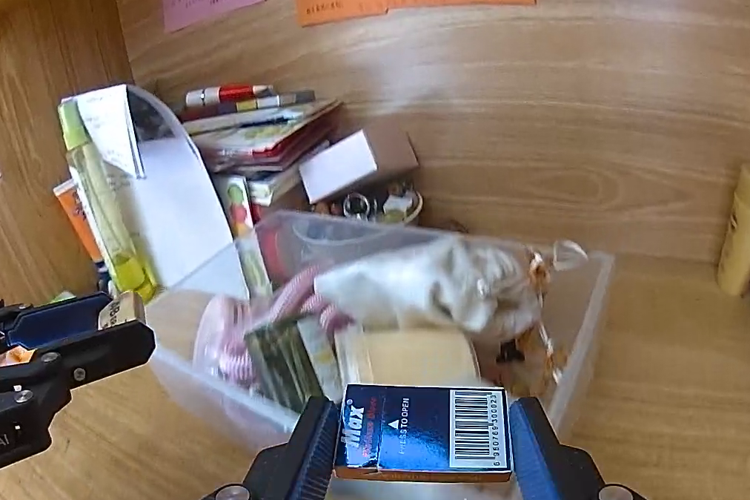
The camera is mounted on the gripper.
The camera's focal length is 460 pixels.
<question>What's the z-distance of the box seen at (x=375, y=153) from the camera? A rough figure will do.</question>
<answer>The distance between the lens and the box seen at (x=375, y=153) is 33 cm.</answer>
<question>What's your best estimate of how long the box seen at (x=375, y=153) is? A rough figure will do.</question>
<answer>The estimate for the length of the box seen at (x=375, y=153) is 10 cm.</answer>
